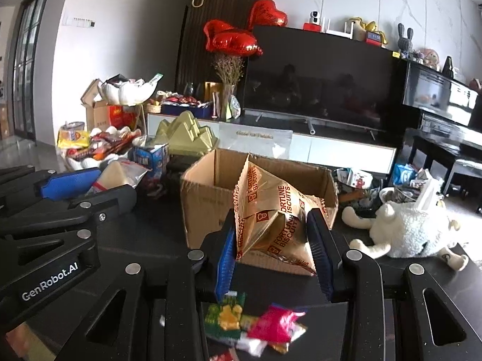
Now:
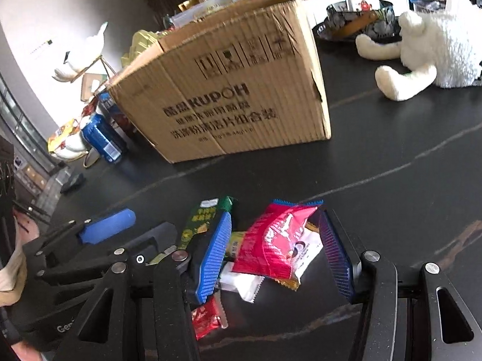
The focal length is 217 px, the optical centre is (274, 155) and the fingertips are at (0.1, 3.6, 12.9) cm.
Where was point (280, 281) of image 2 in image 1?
[276, 347]
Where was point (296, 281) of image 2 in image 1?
[285, 348]
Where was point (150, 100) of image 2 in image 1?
[215, 210]
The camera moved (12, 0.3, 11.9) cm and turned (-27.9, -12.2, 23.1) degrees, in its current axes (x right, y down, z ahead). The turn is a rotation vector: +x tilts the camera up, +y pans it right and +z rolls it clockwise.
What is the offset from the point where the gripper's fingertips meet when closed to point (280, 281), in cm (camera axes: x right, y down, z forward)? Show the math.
Match in image 1: (276, 347)
Lens distortion: too large to triangulate
Depth ≈ 14.8 cm
Right of the camera ≈ 0.5 cm
Down from the camera ≈ 9.7 cm
From the fingertips = (right, down, depth) − fingertips = (0.5, 9.7, 14.8) − (0.1, 3.6, 12.9) = (0.4, 6.1, 1.9) cm
Between the fingers? no
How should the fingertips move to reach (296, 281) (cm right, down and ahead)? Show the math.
Match in image 1: (285, 348)
Lens distortion: too large to triangulate
Depth ≈ 14.3 cm
Right of the camera ≈ 1.7 cm
Down from the camera ≈ 9.5 cm
From the fingertips = (right, down, depth) − fingertips = (1.7, 9.5, 14.3) − (0.1, 3.6, 12.9) = (1.6, 5.9, 1.4) cm
Between the fingers? no
